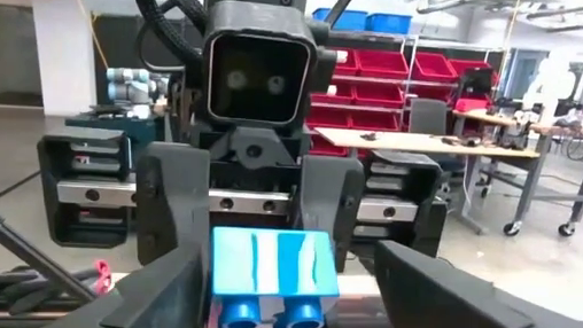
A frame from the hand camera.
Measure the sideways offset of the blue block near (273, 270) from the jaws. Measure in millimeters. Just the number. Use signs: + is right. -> -6
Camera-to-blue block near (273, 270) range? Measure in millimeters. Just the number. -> 89
